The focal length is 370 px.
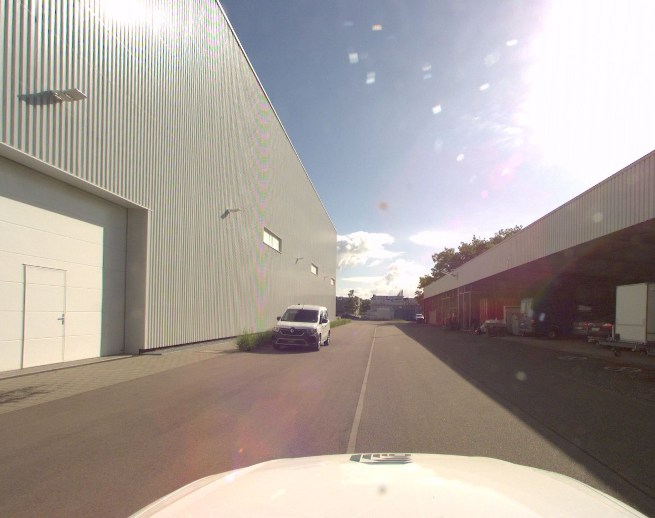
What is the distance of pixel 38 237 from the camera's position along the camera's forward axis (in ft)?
31.5

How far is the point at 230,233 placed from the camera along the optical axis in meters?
18.9

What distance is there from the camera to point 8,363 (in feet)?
28.2

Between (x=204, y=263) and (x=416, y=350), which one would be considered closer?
(x=416, y=350)

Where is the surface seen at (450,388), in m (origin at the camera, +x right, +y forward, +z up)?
(2.49, 7.04, -2.56)

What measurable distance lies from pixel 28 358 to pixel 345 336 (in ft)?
56.8

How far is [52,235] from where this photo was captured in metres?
10.0

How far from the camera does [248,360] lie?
11355 millimetres

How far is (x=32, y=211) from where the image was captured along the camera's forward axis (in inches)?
375

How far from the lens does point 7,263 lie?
29.1 feet

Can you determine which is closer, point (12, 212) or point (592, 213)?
point (12, 212)

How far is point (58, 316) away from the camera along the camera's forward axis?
9934 millimetres

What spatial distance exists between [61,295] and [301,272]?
2496cm

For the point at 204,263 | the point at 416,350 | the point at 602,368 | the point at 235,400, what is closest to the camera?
the point at 235,400

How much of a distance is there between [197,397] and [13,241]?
18.9 ft

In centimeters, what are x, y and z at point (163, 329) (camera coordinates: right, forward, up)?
(-534, 1303, -236)

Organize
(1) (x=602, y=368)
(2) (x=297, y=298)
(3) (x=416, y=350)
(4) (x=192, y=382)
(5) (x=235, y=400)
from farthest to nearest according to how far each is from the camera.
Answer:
(2) (x=297, y=298) → (3) (x=416, y=350) → (1) (x=602, y=368) → (4) (x=192, y=382) → (5) (x=235, y=400)

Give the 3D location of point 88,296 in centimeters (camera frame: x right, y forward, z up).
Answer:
(-629, 1093, -106)

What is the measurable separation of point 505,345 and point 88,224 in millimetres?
15952

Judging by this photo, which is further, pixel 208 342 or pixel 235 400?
pixel 208 342

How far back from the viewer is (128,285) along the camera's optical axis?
12312 mm

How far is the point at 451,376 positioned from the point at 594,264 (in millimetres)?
22489

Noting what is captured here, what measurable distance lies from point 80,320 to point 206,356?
3.30 metres
